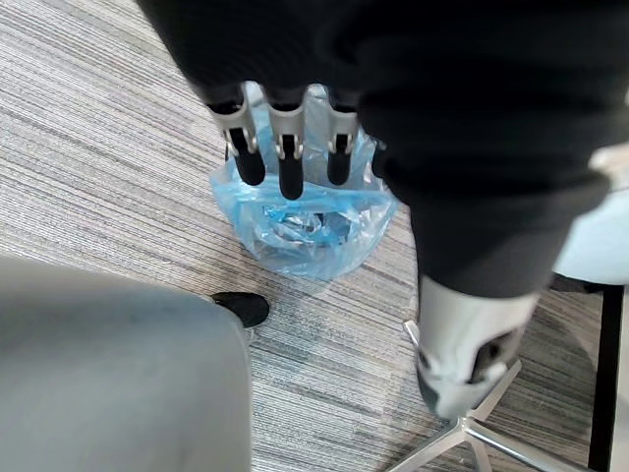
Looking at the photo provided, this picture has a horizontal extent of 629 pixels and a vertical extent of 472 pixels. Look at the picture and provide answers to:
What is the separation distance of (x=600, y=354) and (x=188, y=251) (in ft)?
3.480

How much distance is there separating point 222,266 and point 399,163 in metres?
0.540

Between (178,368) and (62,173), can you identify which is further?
(62,173)

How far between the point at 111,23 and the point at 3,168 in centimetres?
33.4

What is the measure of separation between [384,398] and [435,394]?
1.976 ft

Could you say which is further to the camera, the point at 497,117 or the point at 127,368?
the point at 127,368

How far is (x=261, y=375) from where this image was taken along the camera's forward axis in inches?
21.23

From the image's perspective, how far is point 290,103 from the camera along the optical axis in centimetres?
11.9

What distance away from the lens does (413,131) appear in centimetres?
4.8

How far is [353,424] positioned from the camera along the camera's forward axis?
574 mm

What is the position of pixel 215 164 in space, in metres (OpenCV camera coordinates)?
(-0.209, -0.151, 0.580)

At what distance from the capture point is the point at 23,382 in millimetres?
71

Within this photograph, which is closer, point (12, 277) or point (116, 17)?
point (12, 277)

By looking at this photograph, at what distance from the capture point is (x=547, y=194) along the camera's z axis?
43mm

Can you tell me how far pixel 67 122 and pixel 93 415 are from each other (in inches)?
24.87

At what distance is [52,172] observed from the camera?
0.497 meters

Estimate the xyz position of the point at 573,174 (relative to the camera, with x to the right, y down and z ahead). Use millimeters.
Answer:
(33, -9, 39)

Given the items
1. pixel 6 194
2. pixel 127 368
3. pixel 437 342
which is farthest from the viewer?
pixel 6 194

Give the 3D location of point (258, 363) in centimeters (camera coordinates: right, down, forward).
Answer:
(-11.7, 22.0, 54.0)

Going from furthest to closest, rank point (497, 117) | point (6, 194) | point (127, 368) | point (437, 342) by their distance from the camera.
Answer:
point (6, 194), point (127, 368), point (437, 342), point (497, 117)

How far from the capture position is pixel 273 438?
529 millimetres

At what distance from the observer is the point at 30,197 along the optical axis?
18.94 inches

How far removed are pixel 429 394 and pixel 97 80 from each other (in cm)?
72.3
